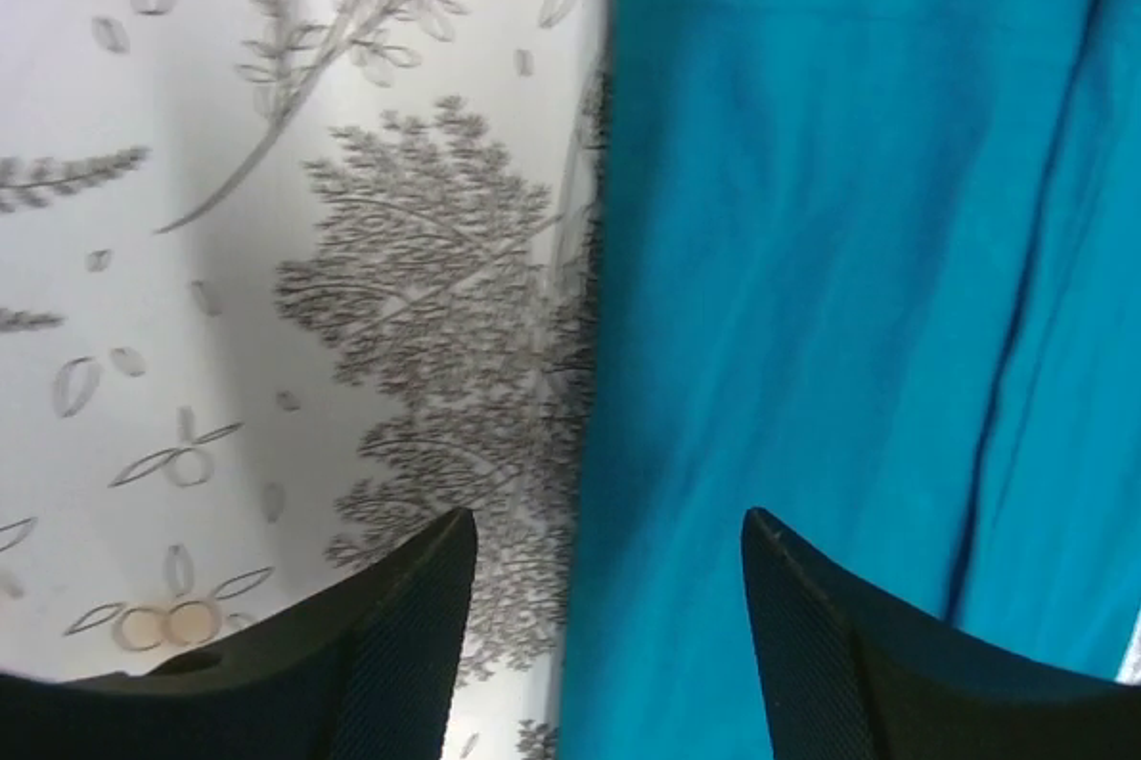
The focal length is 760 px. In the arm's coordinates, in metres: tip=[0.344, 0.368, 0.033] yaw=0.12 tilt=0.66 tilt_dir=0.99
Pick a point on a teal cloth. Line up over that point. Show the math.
Teal cloth: pixel (862, 339)
Where the gripper would land: (589, 504)
Offset right in the image: about 0.072 m
Offset up in the image: about 0.027 m
Image right, in the arm's axes = (cos(yaw), sin(yaw)) = (cos(0.12), sin(0.12)) = (0.993, 0.120)
Image up, in the arm's axes = (-sin(yaw), cos(yaw)) = (-0.120, 0.993)
Move = offset right * image right + offset up * image up = 0.072 * (0.993, 0.120) + 0.027 * (-0.120, 0.993) = (0.068, 0.035) m
Target = tip + move = (0.344, 0.368) + (0.068, 0.035) = (0.412, 0.403) m
Distance to move = sqrt(0.068^2 + 0.035^2) = 0.076 m
Lined up already (within 0.02 m)? 0.076 >= 0.02, so no
